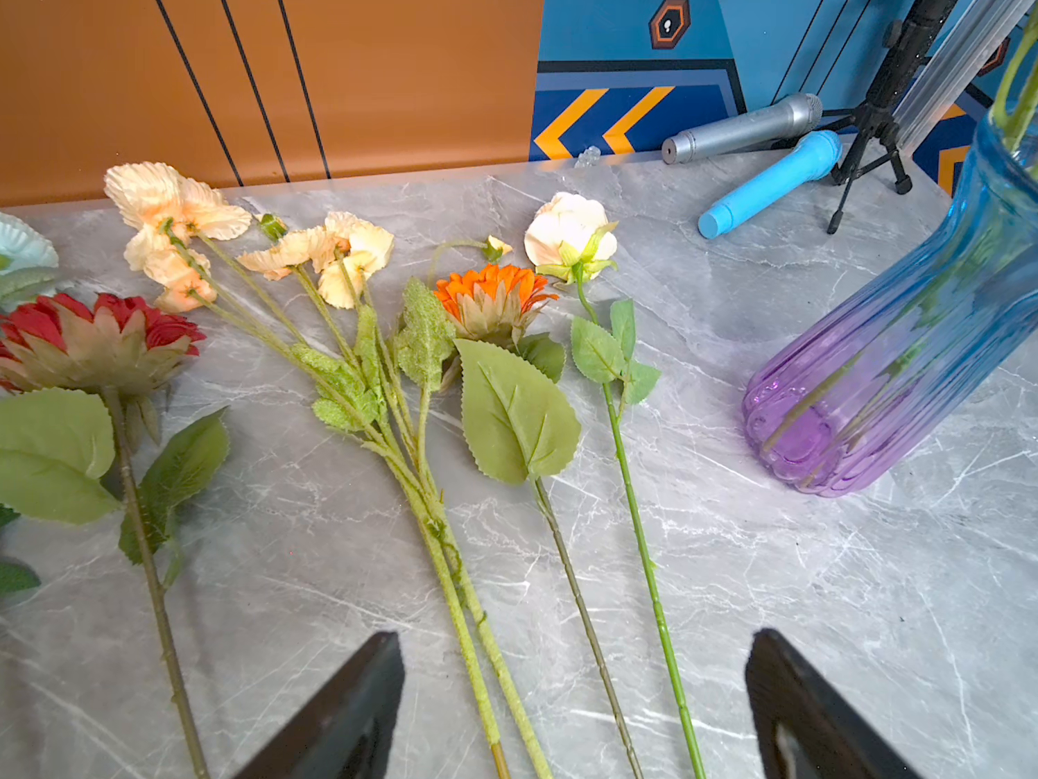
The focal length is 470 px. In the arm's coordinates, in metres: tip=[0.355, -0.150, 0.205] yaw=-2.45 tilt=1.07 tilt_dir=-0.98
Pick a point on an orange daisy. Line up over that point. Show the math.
Orange daisy: pixel (494, 301)
Spot straight below the gripper: (513, 698)
Offset right in the image ≈ -0.033 m
Offset up in the image ≈ 0.200 m
Image right, in the arm's axes = (cos(yaw), sin(yaw)) = (cos(-2.45), sin(-2.45)) = (-0.770, -0.638)
Image up, in the arm's axes = (-sin(yaw), cos(yaw)) = (0.638, -0.770)
Move = offset right × image right + offset up × image up = -0.033 × (-0.770, -0.638) + 0.200 × (0.638, -0.770) = (0.153, -0.133) m
Goal = tip + move = (0.355, -0.150) + (0.153, -0.133) = (0.508, -0.283) m
Distance to move = √(0.153² + (-0.133)²) = 0.203 m
Lined up before moving (within 0.02 m)? 0.203 ≥ 0.02, so no
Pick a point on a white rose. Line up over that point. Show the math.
White rose: pixel (568, 220)
Spot straight below the gripper: (513, 698)
Offset right in the image ≈ 0.016 m
Offset up in the image ≈ 0.306 m
Image right, in the arm's axes = (cos(yaw), sin(yaw)) = (cos(-2.45), sin(-2.45)) = (-0.770, -0.638)
Image up, in the arm's axes = (-sin(yaw), cos(yaw)) = (0.638, -0.770)
Move = offset right × image right + offset up × image up = 0.016 × (-0.770, -0.638) + 0.306 × (0.638, -0.770) = (0.183, -0.246) m
Goal = tip + move = (0.355, -0.150) + (0.183, -0.246) = (0.538, -0.396) m
Distance to move = √(0.183² + (-0.246)²) = 0.307 m
Lined up before moving (within 0.02 m)? 0.307 ≥ 0.02, so no
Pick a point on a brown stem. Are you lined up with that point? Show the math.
Brown stem: pixel (110, 393)
Spot straight below the gripper: (513, 698)
Offset right in the image ≈ -0.238 m
Offset up in the image ≈ 0.133 m
Image right, in the arm's axes = (cos(yaw), sin(yaw)) = (cos(-2.45), sin(-2.45)) = (-0.770, -0.638)
Image up, in the arm's axes = (-sin(yaw), cos(yaw)) = (0.638, -0.770)
Move = offset right × image right + offset up × image up = -0.238 × (-0.770, -0.638) + 0.133 × (0.638, -0.770) = (0.268, 0.049) m
Goal = tip + move = (0.355, -0.150) + (0.268, 0.049) = (0.623, -0.101) m
Distance to move = √(0.268² + 0.049²) = 0.272 m
Lined up (within 0.02 m)? 0.272 ≥ 0.02, so no
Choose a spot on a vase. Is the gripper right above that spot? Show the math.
Vase: pixel (1030, 252)
Spot straight below the gripper: (513, 698)
Offset right in the image ≈ 0.180 m
Offset up in the image ≈ 0.134 m
Image right, in the arm's axes = (cos(yaw), sin(yaw)) = (cos(-2.45), sin(-2.45)) = (-0.770, -0.638)
Image up, in the arm's axes = (-sin(yaw), cos(yaw)) = (0.638, -0.770)
Move = offset right × image right + offset up × image up = 0.180 × (-0.770, -0.638) + 0.134 × (0.638, -0.770) = (-0.053, -0.218) m
Goal = tip + move = (0.355, -0.150) + (-0.053, -0.218) = (0.302, -0.368) m
Distance to move = √((-0.053)² + (-0.218)²) = 0.224 m
Lined up (within 0.02 m)? 0.224 ≥ 0.02, so no
